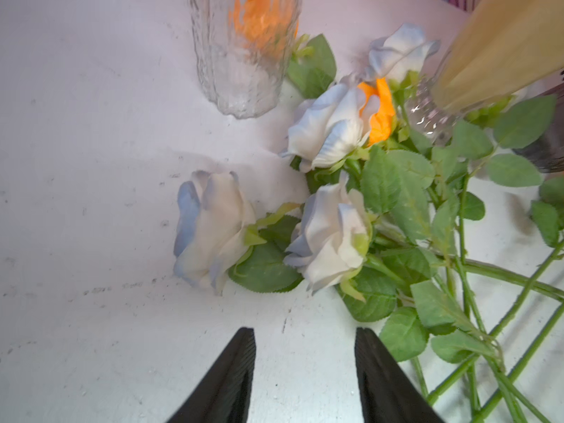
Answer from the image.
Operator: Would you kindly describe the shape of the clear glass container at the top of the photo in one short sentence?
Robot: It looks roughly cylindrical, with a rounded bottom edge.
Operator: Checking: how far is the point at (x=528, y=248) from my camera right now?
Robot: 26.2 centimeters.
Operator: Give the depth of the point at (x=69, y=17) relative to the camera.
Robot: 22.2 centimeters.
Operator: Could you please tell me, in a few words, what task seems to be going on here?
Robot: Possibly arranging artificial flowers
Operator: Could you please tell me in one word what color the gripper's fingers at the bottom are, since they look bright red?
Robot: Black
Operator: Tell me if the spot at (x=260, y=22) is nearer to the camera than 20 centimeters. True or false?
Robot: True.
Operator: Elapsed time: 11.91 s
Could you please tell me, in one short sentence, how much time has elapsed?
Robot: The elapsed time is 11.91 s.
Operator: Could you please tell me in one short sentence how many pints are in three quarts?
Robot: There are six pints in three quarts.
